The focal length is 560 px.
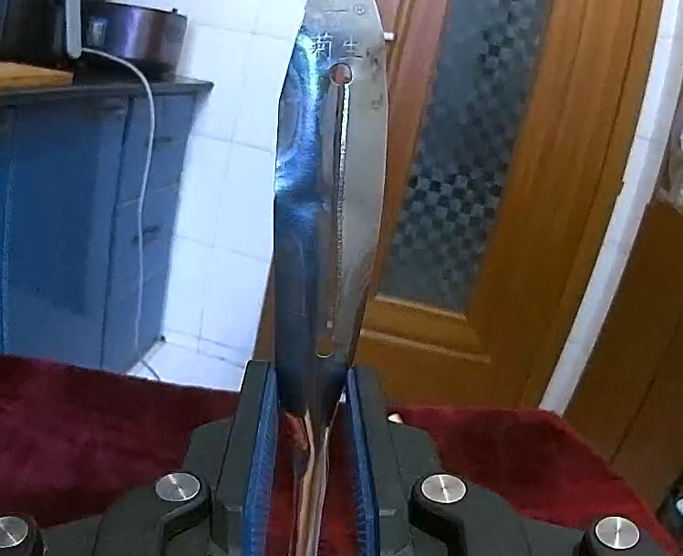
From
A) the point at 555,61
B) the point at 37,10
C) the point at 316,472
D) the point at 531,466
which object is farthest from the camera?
the point at 555,61

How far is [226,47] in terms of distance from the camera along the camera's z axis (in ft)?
4.494

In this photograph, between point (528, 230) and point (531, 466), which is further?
point (528, 230)

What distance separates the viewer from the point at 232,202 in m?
1.510

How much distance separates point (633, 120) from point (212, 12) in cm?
115.5

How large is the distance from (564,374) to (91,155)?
1365mm

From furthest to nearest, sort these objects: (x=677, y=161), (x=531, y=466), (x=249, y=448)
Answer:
(x=677, y=161)
(x=531, y=466)
(x=249, y=448)

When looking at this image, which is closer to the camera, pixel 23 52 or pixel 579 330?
pixel 23 52

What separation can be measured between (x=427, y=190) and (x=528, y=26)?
1.658 ft

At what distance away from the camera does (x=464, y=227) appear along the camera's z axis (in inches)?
57.40

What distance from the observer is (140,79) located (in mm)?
1018

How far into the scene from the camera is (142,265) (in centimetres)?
135.4

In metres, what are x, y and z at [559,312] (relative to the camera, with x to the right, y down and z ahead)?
(0.610, 0.104, 1.498)

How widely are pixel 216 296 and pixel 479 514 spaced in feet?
5.178

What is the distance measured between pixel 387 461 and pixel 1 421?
1.275 ft

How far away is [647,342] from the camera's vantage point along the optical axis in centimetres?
111.8

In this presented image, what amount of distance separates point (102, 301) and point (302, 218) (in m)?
1.192

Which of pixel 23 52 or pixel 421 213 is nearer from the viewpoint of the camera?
pixel 23 52

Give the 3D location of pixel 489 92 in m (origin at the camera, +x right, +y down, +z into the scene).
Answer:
(0.377, -0.461, 1.335)

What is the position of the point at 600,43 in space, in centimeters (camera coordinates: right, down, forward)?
(67.9, -59.0, 125.7)

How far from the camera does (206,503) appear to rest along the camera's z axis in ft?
0.253

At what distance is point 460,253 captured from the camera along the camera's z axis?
148.2 centimetres

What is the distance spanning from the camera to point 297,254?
105 mm
